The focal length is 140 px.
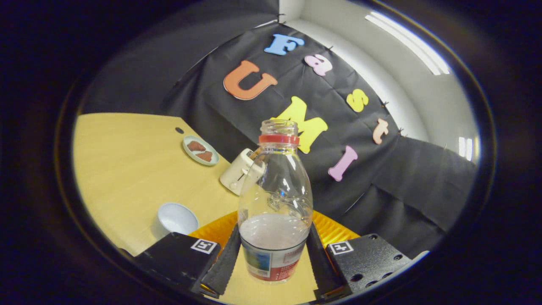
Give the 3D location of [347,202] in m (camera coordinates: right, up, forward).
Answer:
(0.634, -0.454, 1.041)

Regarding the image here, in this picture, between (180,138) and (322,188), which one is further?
(322,188)

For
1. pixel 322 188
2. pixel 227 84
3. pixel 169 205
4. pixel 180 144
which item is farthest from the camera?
pixel 322 188

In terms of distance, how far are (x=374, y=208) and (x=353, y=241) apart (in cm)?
118.9

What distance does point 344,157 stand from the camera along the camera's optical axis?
950 mm

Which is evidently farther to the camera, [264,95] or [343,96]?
[343,96]

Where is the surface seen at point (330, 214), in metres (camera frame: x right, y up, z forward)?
(0.484, -0.572, 1.041)

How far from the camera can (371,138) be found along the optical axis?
38.49 inches

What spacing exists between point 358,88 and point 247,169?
114.9cm

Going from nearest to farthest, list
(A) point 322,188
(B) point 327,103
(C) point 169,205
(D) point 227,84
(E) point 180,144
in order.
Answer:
(C) point 169,205 < (E) point 180,144 < (D) point 227,84 < (B) point 327,103 < (A) point 322,188

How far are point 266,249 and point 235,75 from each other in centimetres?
98.1

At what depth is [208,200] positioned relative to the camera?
0.377 m

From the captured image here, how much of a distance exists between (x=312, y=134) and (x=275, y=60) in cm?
66.5

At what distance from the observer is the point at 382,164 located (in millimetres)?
1036

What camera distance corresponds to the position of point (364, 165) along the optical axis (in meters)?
1.000

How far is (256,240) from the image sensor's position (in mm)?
81

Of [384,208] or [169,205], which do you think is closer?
[169,205]

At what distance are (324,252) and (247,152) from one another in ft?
1.935

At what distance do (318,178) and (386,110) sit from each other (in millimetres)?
1074

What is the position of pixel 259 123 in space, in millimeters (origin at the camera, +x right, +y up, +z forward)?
(-90, 240, 815)

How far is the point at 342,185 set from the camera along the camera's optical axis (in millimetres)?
996

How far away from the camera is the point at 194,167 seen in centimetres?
46.9

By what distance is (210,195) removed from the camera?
0.404 m
